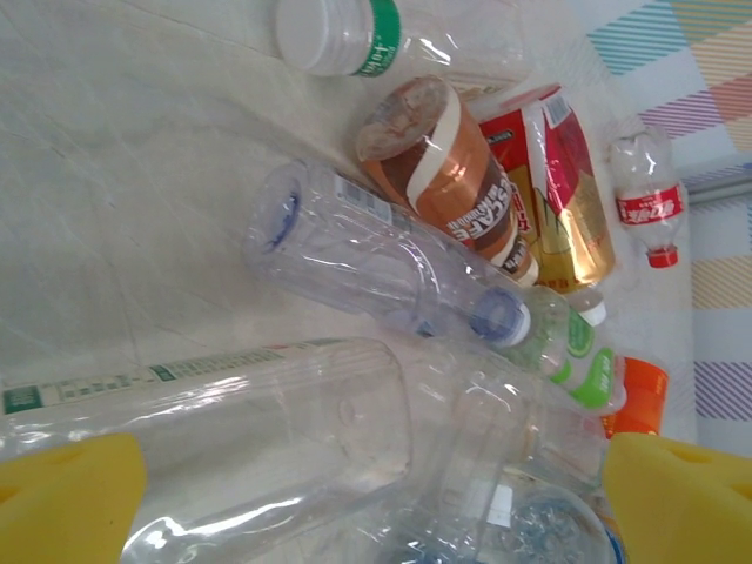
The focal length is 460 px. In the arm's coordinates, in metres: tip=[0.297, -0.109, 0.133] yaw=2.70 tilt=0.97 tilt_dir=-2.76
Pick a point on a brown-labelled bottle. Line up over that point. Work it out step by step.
Brown-labelled bottle: at (452, 194)
Where the gripper would land: (158, 419)
Error right in the picture ≈ 0.115 m
Error up in the picture ≈ 0.105 m
Picture right, in the arm's axes = (cos(yaw), sin(yaw)) = (cos(2.70), sin(2.70)) = (-0.904, 0.427)
Picture up, in the arm's axes = (-sin(yaw), cos(yaw)) = (-0.427, -0.904)
Move = error right * picture right + error up * picture up = 0.115 * (-0.904, 0.427) + 0.105 * (-0.427, -0.904) = (-0.149, -0.046) m
New position = tip + move = (0.297, -0.109) + (-0.149, -0.046) = (0.148, -0.155) m
Length of the move = sqrt((-0.149)^2 + (-0.046)^2) = 0.156 m
Lined up already (within 0.02 m)? 0.156 >= 0.02, so no
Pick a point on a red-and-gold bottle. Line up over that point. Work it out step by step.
Red-and-gold bottle: at (552, 176)
Where the gripper would land: (158, 419)
Error right in the picture ≈ 0.212 m
Error up in the picture ≈ 0.140 m
Picture right, in the arm's axes = (cos(yaw), sin(yaw)) = (cos(2.70), sin(2.70)) = (-0.904, 0.427)
Picture up, in the arm's axes = (-sin(yaw), cos(yaw)) = (-0.427, -0.904)
Move = error right * picture right + error up * picture up = 0.212 * (-0.904, 0.427) + 0.140 * (-0.427, -0.904) = (-0.251, -0.036) m
New position = tip + move = (0.297, -0.109) + (-0.251, -0.036) = (0.046, -0.145) m
Length of the move = sqrt((-0.251)^2 + (-0.036)^2) = 0.254 m
Lined up already (within 0.02 m)? 0.254 >= 0.02, so no
